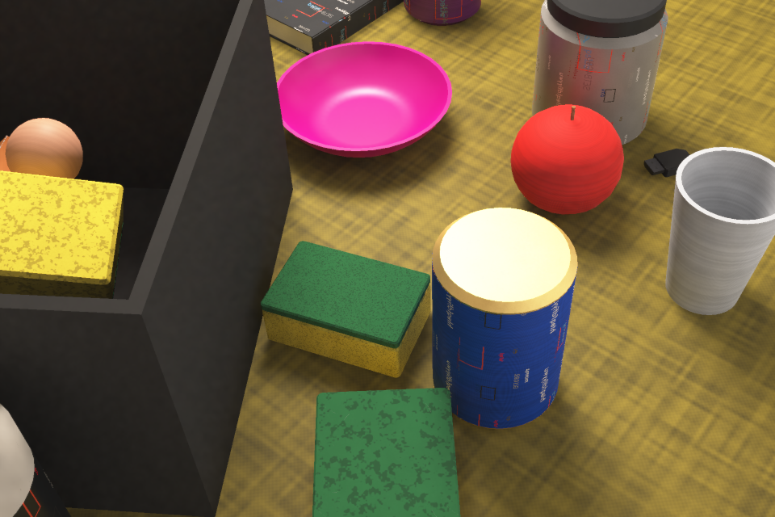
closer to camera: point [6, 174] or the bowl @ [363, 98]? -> point [6, 174]
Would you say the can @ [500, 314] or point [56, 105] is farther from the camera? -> point [56, 105]
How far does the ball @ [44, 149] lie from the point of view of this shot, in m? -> 0.488
